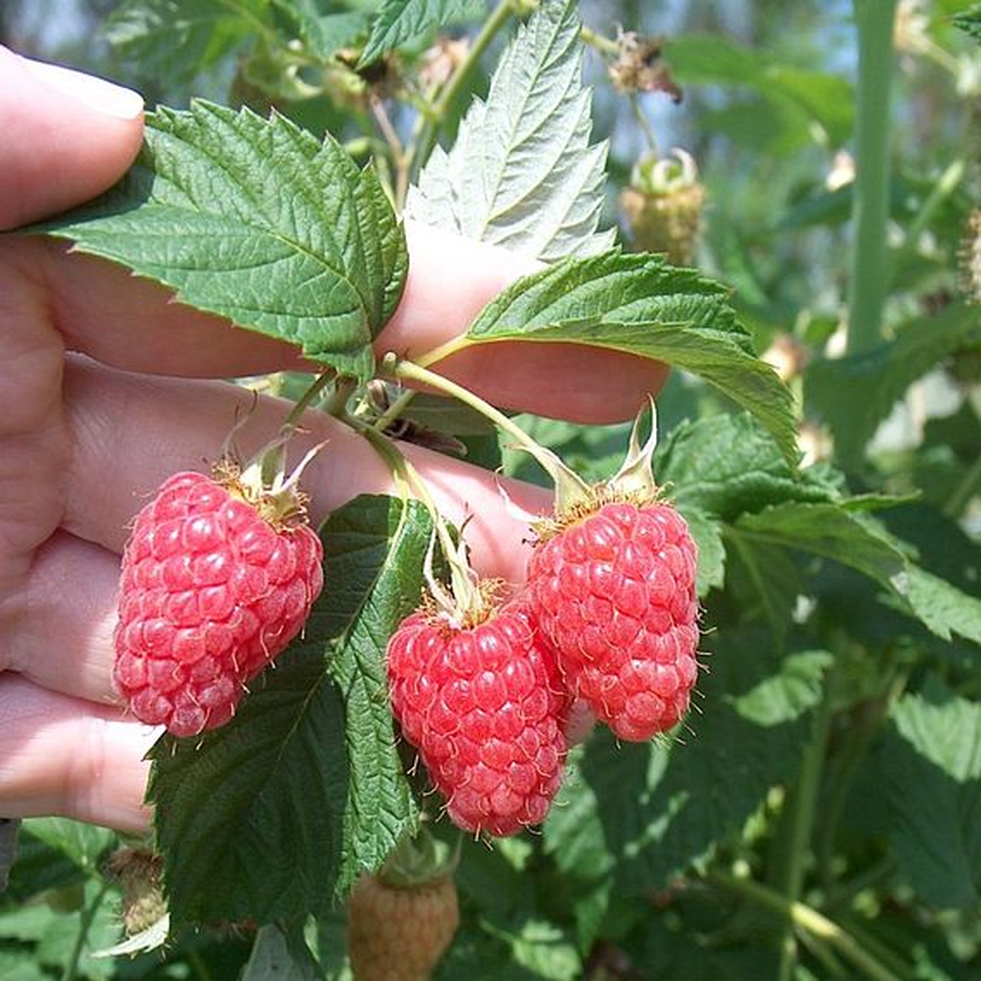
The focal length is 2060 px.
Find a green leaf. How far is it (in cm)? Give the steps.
Position in the image: (303, 746)
Edges: (223, 919), (413, 505)
Apparent size = √((413 - 223)² + (919 - 505)²) = 456 px
Actual size ≈ 5.0 cm
Distance = focal length · actual size / apparent size = 2060 · 5.0 / 456 = 22.6 cm
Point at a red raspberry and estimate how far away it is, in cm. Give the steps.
Position in the image: (206, 601)
Edges: (161, 722), (244, 501)
Apparent size = √((244 - 161)² + (722 - 501)²) = 236 px
Actual size ≈ 2.4 cm
Distance = focal length · actual size / apparent size = 2060 · 2.4 / 236 = 20.9 cm
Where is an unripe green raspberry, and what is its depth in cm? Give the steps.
Position in the image: (665, 206)
Edges: (664, 158), (669, 261)
Apparent size = √((669 - 664)² + (261 - 158)²) = 103 px
Actual size ≈ 1.7 cm
Distance = focal length · actual size / apparent size = 2060 · 1.7 / 103 = 34.0 cm
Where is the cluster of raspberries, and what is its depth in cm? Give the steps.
Position in the image: (436, 660)
Edges: (120, 603), (695, 670)
Apparent size = √((695 - 120)² + (670 - 603)²) = 579 px
Actual size ≈ 6.0 cm
Distance = focal length · actual size / apparent size = 2060 · 6.0 / 579 = 21.3 cm
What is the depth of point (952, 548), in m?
0.320
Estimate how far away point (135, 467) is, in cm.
24.8
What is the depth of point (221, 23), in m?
0.325
